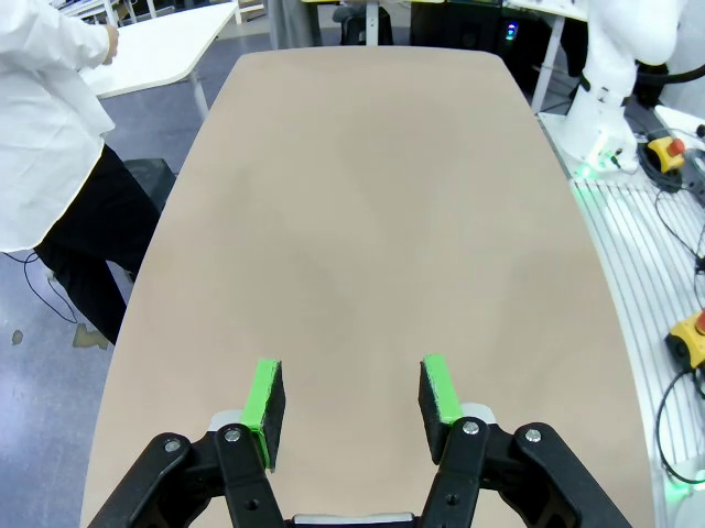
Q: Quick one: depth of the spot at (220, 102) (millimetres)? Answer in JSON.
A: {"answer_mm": 690}
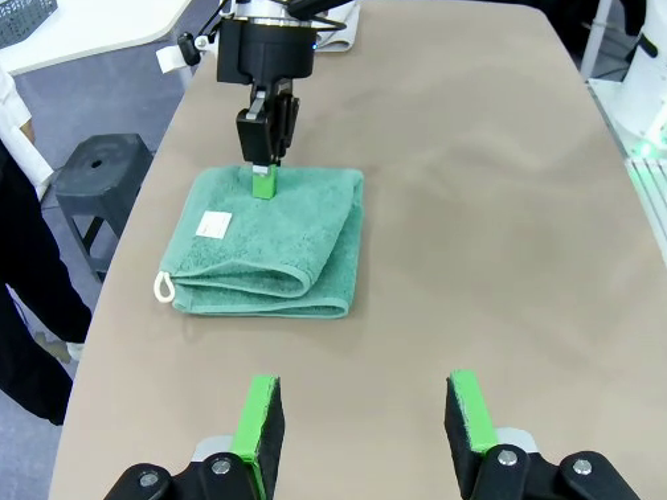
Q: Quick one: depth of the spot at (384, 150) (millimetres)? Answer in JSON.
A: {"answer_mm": 557}
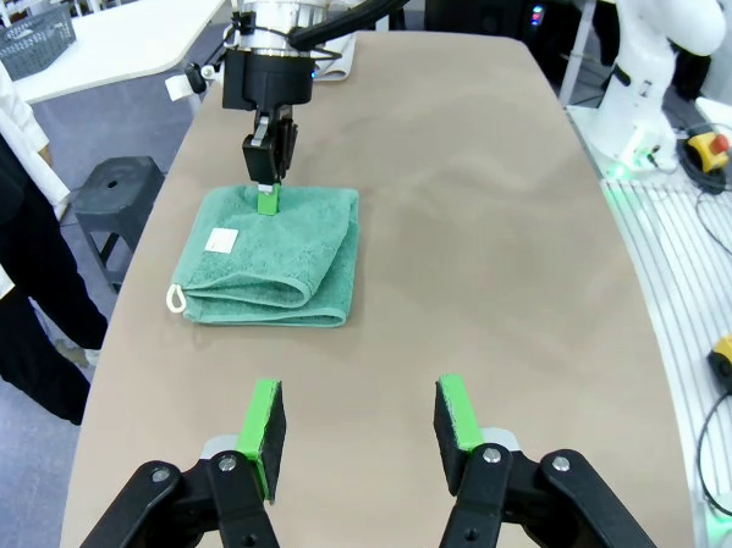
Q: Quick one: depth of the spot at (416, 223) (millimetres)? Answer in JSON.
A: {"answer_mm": 504}
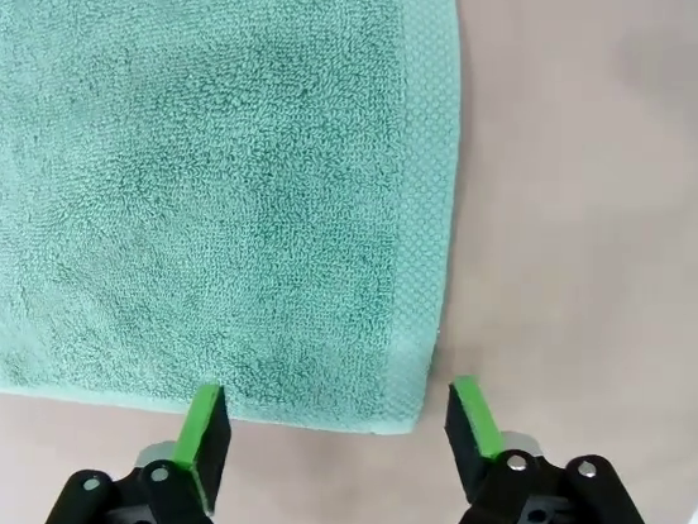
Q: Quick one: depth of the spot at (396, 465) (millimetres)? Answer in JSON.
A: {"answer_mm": 171}
